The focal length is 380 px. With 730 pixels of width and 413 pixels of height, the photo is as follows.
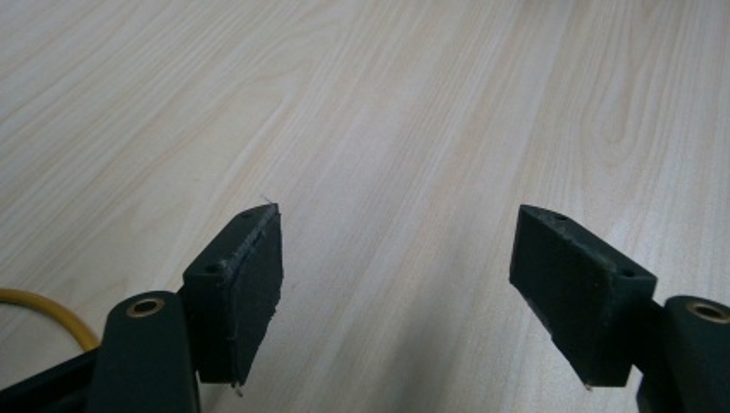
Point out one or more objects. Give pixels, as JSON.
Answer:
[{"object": "yellow cord", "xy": [47, 312]}]

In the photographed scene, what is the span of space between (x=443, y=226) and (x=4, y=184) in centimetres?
21.5

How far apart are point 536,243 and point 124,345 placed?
0.291ft

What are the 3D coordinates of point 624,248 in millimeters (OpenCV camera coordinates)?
(103, 17, 148)

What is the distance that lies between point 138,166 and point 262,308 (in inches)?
5.54

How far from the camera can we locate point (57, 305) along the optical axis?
152 millimetres

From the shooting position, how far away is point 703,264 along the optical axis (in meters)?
0.143

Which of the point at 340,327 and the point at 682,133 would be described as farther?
the point at 682,133

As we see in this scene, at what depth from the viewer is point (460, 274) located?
0.148m

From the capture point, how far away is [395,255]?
153mm

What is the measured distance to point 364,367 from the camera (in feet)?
0.438

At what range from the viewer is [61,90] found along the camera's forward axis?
0.708ft

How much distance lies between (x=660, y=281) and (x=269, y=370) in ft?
0.493

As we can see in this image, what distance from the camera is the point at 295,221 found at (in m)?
0.165

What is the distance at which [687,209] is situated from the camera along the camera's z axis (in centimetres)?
15.4

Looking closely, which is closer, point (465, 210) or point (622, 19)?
point (465, 210)

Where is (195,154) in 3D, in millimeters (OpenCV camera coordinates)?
(-85, -26, 186)

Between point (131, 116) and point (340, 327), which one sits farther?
point (131, 116)
